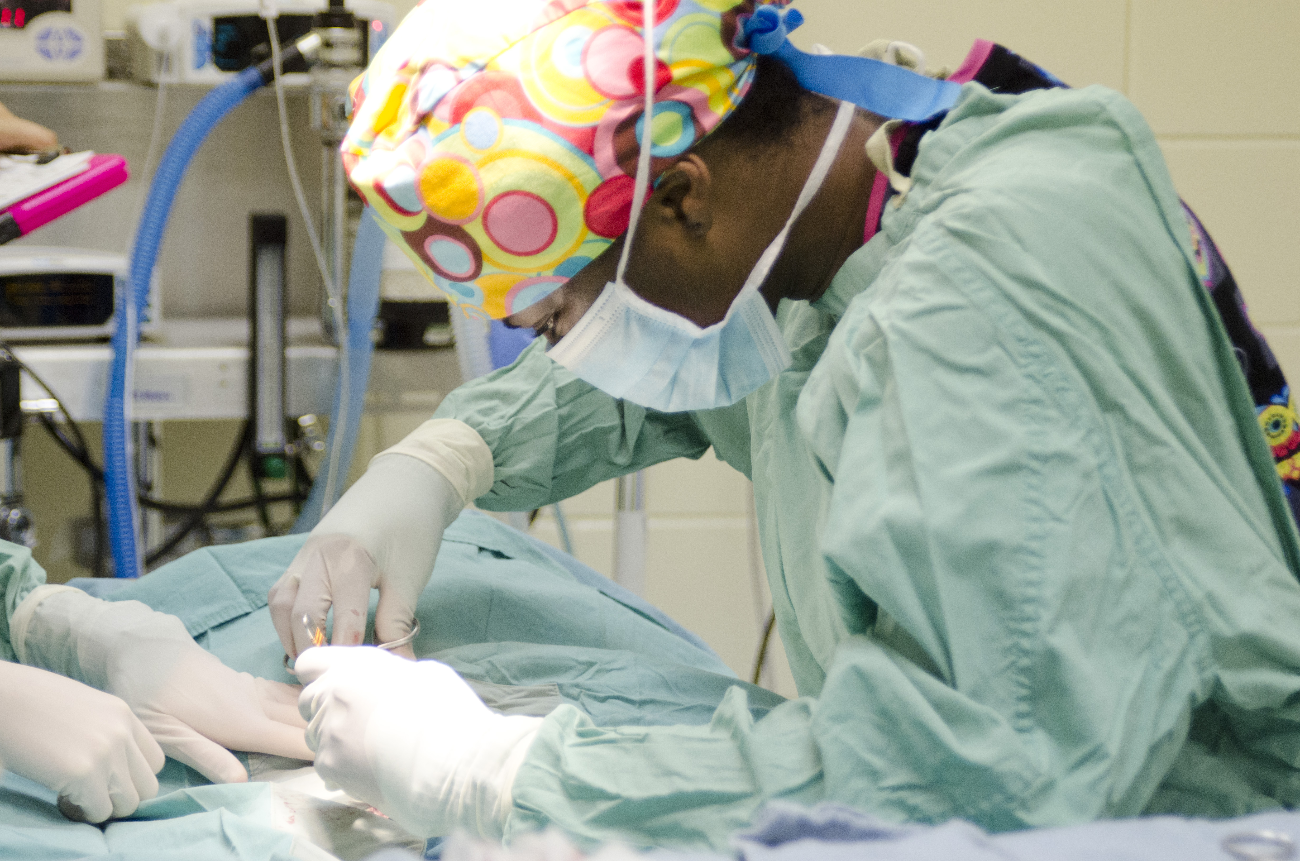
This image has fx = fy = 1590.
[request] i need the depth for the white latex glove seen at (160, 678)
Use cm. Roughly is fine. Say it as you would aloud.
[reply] Ninety-five centimetres.
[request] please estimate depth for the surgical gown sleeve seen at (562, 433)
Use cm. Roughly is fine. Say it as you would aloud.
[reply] One hundred nineteen centimetres.
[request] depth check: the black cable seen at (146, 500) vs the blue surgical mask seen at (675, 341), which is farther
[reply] The black cable.
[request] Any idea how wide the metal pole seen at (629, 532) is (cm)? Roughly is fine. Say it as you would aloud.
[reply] Three centimetres.
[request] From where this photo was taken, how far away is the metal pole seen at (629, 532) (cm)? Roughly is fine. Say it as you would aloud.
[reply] One hundred forty-one centimetres.
